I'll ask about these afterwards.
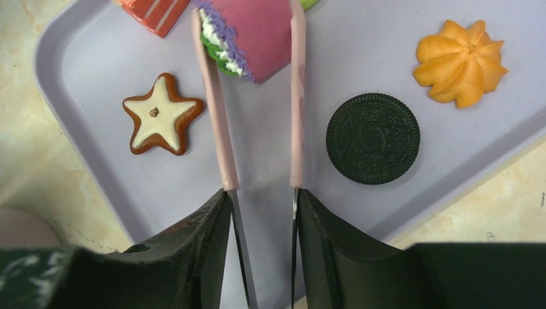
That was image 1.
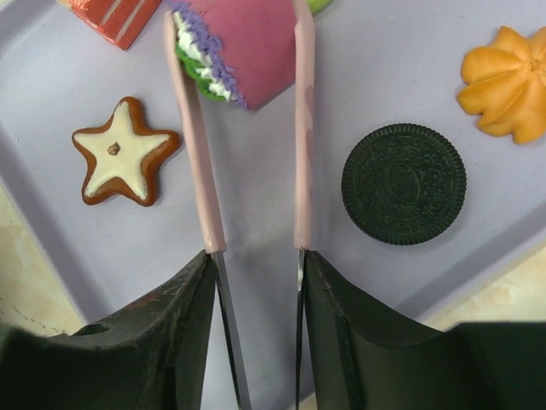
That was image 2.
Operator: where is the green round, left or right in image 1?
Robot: right
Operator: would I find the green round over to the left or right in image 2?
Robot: right
